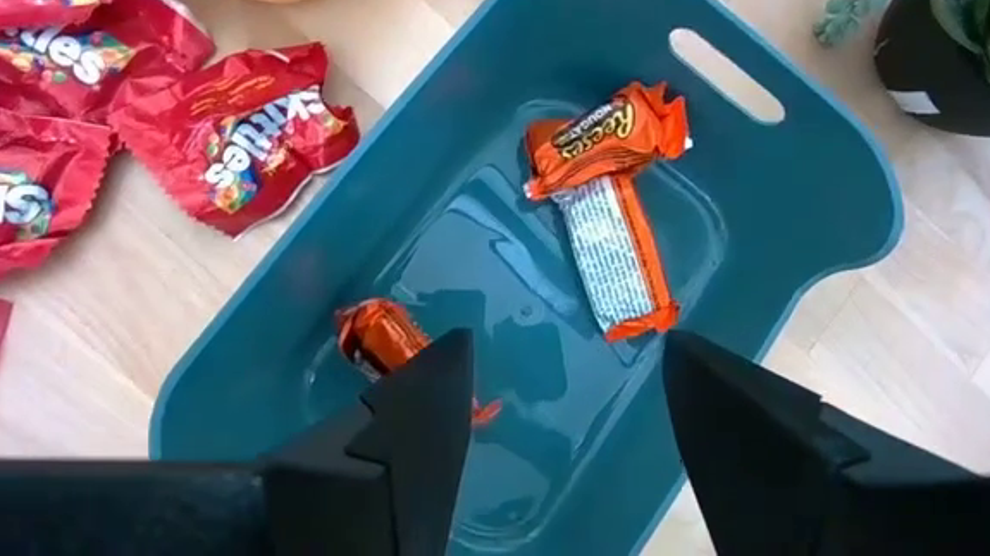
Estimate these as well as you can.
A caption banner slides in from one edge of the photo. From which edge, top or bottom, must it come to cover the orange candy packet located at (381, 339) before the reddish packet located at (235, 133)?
Bottom
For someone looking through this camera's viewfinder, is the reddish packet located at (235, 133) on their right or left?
Left
